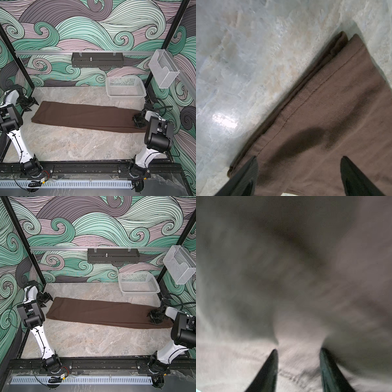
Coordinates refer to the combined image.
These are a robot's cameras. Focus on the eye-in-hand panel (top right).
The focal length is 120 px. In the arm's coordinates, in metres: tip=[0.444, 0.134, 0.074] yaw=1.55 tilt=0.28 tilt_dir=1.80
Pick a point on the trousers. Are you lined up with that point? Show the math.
Trousers: pixel (351, 117)
Spot straight below the gripper: (285, 121)
Gap right in the picture ≈ 0.095 m
Gap up in the picture ≈ -0.011 m (as if seen from straight overhead; perspective puts the point's pixel above the landing spot)
Picture right, in the arm's axes = (cos(yaw), sin(yaw)) = (cos(1.55), sin(1.55)) = (0.021, 1.000)
Picture up, in the arm's axes = (-sin(yaw), cos(yaw)) = (-1.000, 0.021)
Move = gap right × picture right + gap up × picture up = 0.095 × (0.021, 1.000) + (-0.011) × (-1.000, 0.021) = (0.013, 0.095) m
Goal = tip + move = (0.444, 0.134) + (0.013, 0.095) = (0.457, 0.229) m
Length of the move = √(0.013² + 0.095²) = 0.096 m
Lined up (within 0.02 m)? 0.096 ≥ 0.02, so no
